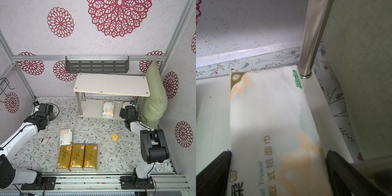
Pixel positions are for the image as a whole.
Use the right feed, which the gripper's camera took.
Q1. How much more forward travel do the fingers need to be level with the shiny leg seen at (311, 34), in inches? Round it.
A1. 4

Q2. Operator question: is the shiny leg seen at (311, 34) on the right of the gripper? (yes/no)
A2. yes

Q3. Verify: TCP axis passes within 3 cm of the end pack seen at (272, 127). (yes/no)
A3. yes

